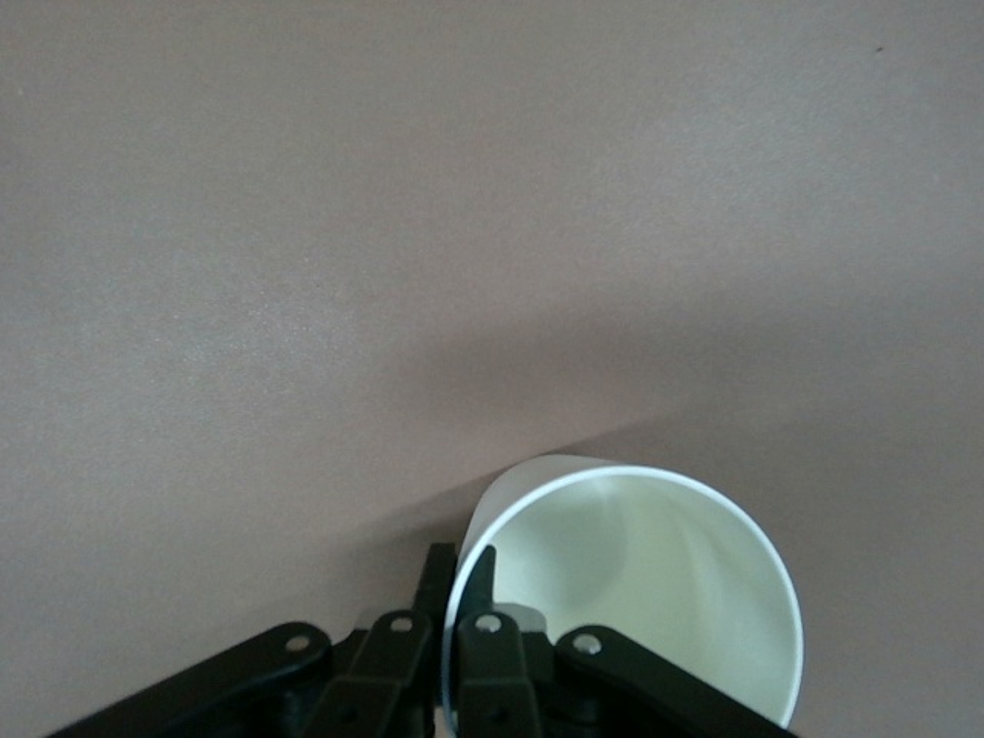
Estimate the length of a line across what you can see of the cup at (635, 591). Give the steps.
Physical size ≈ 8.1 cm
Edge pixels: (452, 592), (795, 591)
Size in the image = sqrt((795 - 452)^2 + (592 - 591)^2) = 343 px
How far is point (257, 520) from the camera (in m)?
0.195
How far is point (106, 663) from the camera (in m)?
0.192
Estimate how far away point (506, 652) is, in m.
0.109
